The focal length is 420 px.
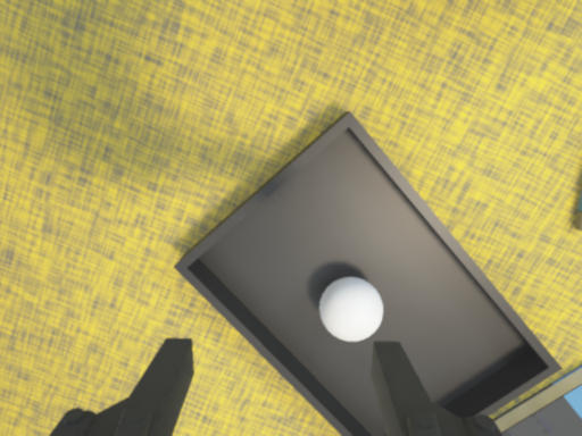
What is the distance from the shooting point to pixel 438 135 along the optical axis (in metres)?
0.280

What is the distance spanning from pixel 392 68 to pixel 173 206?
17.5cm

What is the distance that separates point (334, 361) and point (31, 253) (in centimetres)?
24.1

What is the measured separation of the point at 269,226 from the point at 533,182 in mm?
182

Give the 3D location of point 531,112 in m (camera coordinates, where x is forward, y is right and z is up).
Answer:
(0.274, 0.156, 0.068)

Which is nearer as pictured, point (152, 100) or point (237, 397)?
point (152, 100)

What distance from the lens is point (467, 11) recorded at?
0.855 ft

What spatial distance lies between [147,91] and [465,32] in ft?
0.681

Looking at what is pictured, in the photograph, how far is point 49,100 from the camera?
0.284 meters

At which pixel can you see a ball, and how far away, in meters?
(351, 309), 0.267 meters

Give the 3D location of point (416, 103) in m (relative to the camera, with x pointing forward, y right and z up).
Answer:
(0.276, 0.082, 0.075)

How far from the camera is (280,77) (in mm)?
275

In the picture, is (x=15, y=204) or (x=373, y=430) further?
(x=373, y=430)

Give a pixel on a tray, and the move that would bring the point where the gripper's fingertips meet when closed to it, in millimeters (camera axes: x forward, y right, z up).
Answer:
[381, 249], offset (154, 67, 26)

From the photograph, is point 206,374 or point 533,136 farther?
point 206,374

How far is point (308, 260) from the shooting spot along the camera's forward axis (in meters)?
0.303

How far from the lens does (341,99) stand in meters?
0.277

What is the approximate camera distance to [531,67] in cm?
26.7

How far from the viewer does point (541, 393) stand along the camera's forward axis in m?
0.325
